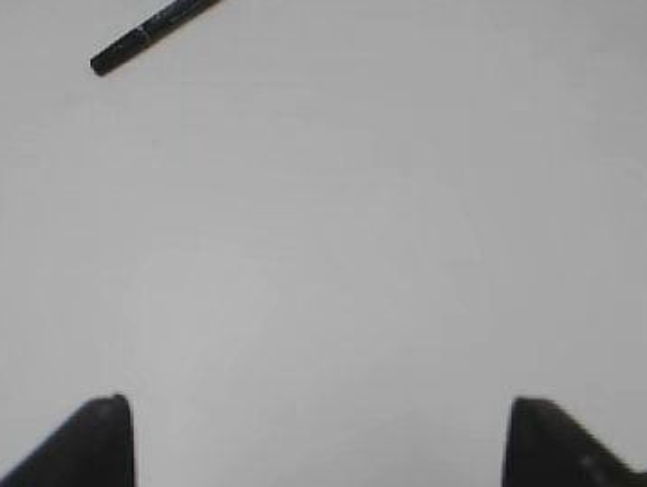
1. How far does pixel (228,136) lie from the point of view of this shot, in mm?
394 millimetres
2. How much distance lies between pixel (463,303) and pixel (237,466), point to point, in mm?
110 millimetres
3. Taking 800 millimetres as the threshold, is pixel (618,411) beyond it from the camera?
no
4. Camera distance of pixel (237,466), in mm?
330 millimetres
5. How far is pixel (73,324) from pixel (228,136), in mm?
107 millimetres
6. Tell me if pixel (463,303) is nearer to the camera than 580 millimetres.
yes
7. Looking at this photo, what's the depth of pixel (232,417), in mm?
339 millimetres
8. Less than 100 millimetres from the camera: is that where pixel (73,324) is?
no
